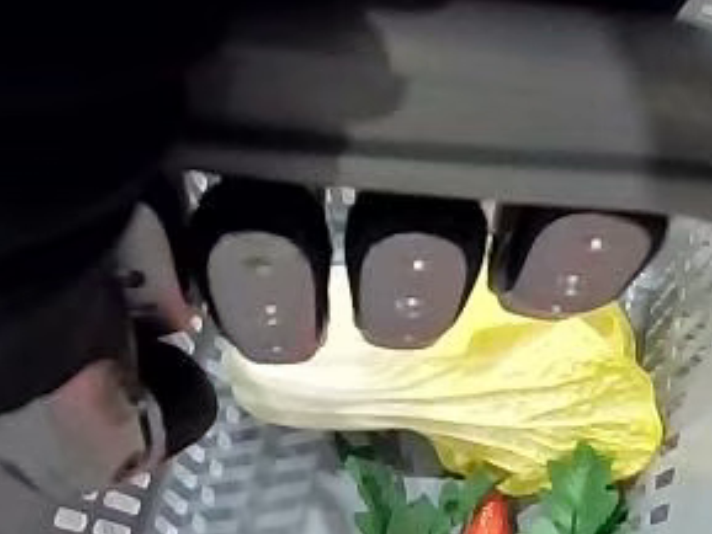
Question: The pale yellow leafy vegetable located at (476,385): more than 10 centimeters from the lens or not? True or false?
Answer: true

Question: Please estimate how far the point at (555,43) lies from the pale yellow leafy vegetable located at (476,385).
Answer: around 23.3 centimeters

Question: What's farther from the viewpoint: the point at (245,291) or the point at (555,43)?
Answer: the point at (245,291)

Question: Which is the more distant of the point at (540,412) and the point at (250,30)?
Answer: the point at (540,412)

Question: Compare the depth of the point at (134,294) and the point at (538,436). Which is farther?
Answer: the point at (538,436)

